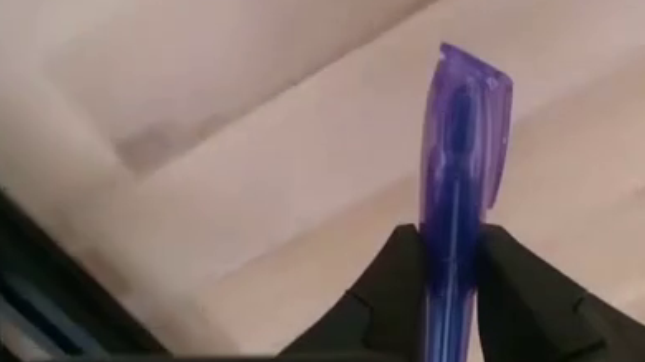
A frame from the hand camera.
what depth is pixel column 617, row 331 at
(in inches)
2.4
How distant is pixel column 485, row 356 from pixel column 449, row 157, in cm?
3.6
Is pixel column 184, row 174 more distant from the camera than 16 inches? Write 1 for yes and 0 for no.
0
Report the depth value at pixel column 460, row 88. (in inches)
3.7
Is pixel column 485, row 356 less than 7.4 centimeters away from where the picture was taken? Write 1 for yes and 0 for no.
0
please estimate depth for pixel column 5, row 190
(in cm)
21.2
